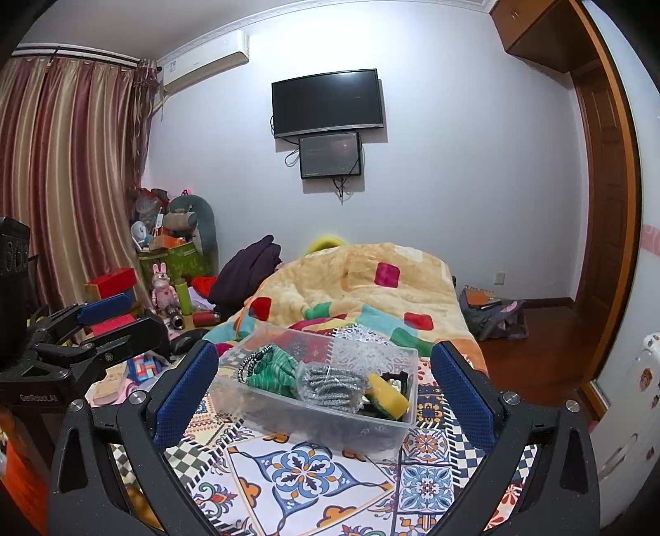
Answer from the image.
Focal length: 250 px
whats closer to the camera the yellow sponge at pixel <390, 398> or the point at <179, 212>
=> yellow sponge at pixel <390, 398>
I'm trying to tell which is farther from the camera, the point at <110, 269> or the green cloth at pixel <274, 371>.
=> point at <110, 269>
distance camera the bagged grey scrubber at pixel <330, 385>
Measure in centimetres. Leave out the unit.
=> 25.8
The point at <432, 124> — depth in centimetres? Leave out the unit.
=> 135.3
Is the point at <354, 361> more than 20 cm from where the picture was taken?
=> Yes.
